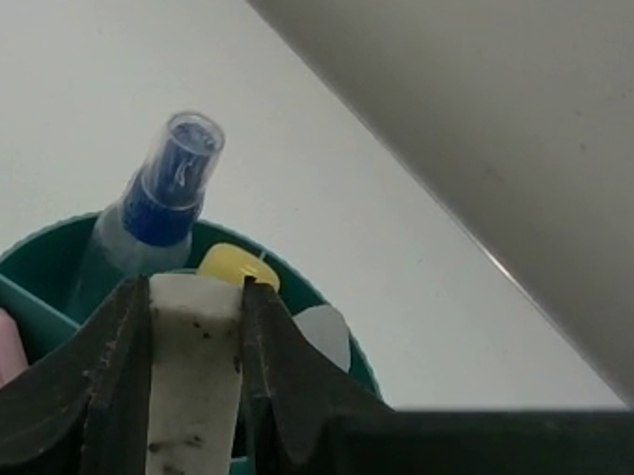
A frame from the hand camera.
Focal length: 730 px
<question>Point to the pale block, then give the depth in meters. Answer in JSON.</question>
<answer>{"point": [191, 407], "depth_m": 0.154}</answer>
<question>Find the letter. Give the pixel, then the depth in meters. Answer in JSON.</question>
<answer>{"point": null, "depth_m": null}</answer>
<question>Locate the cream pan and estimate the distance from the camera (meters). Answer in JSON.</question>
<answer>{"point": null, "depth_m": null}</answer>
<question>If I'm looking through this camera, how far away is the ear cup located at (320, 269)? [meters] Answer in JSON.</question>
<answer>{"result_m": null}</answer>
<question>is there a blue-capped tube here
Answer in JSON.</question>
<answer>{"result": true}</answer>
